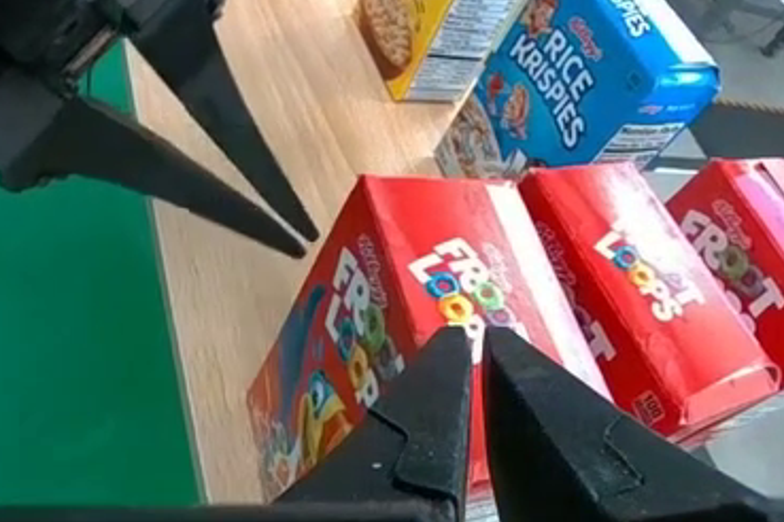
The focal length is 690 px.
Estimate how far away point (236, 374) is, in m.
0.243
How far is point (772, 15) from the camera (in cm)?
313.6
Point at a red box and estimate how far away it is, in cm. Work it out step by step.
Location: (685, 363)
Opposite edges: (561, 171), (716, 420)
Size in the image = sqrt((716 - 561)^2 + (420 - 171)^2) = 293 px
Real size ≈ 7.1 cm
Distance from the camera = focal length * real size / size in the image = 690 * 7.1 / 293 = 16.7 cm
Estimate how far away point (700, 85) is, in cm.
25.3
